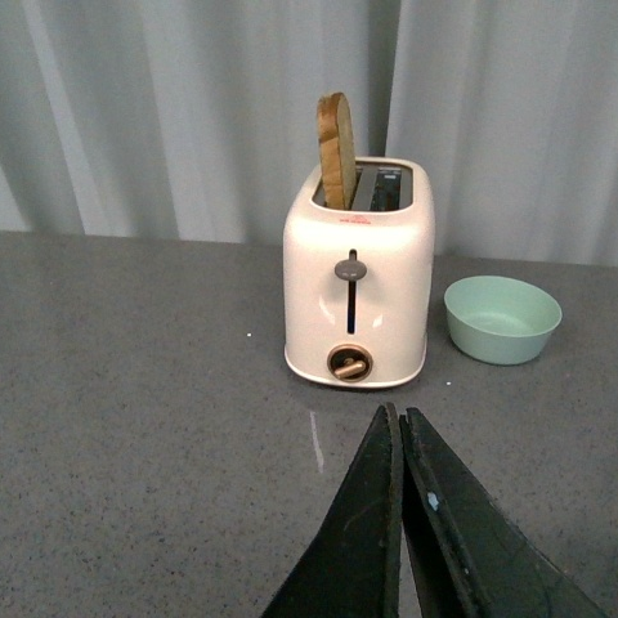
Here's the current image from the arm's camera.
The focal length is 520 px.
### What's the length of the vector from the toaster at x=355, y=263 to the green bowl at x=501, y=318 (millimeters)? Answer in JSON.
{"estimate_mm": 267}

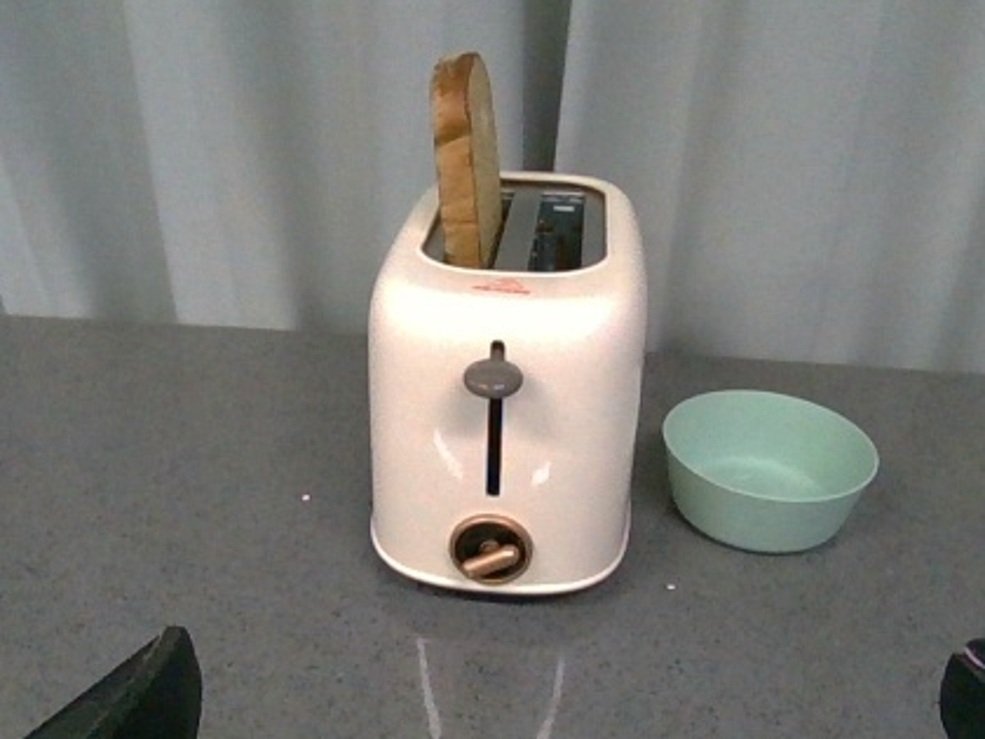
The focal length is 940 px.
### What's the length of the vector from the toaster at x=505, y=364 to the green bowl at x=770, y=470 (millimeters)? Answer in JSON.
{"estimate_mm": 260}

